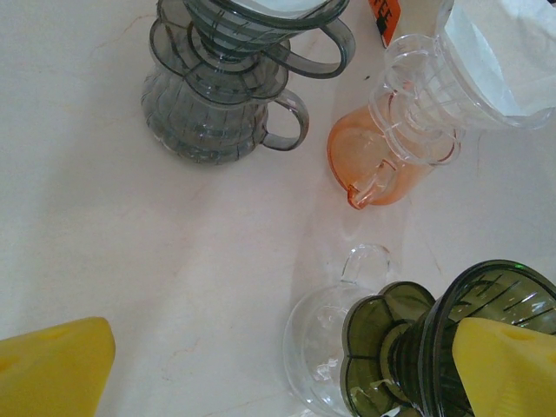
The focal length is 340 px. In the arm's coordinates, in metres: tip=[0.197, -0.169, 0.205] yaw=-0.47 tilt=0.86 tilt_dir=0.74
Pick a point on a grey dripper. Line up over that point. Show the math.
Grey dripper: at (217, 87)
Where the gripper would land: (189, 331)
Error right in the image ≈ -0.008 m, ignoring height (the point only appears right of the landing spot because of the viewpoint)
Error up in the image ≈ 0.145 m
Image right, in the arm's axes = (cos(yaw), sin(yaw)) = (cos(-0.47), sin(-0.47)) = (0.892, -0.453)
Image up, in the arm's axes = (-sin(yaw), cos(yaw)) = (0.453, 0.892)
Move = error right · image right + error up · image up = -0.008 · (0.892, -0.453) + 0.145 · (0.453, 0.892) = (0.059, 0.133) m
New position = tip + move = (0.197, -0.169) + (0.059, 0.133) = (0.256, -0.036) m
Length of the move = √(0.059² + 0.133²) = 0.145 m
Lined up to begin with (within 0.02 m)? 0.145 ≥ 0.02, so no
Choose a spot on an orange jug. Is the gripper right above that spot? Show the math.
Orange jug: at (373, 161)
Where the gripper would land: (189, 331)
Error right in the image ≈ 0.141 m
Error up in the image ≈ 0.140 m
Image right, in the arm's axes = (cos(yaw), sin(yaw)) = (cos(-0.47), sin(-0.47)) = (0.892, -0.453)
Image up, in the arm's axes = (-sin(yaw), cos(yaw)) = (0.453, 0.892)
Move = error right · image right + error up · image up = 0.141 · (0.892, -0.453) + 0.140 · (0.453, 0.892) = (0.189, 0.061) m
New position = tip + move = (0.197, -0.169) + (0.189, 0.061) = (0.386, -0.108) m
Length of the move = √(0.189² + 0.061²) = 0.199 m
Lined up (within 0.02 m)? 0.199 ≥ 0.02, so no
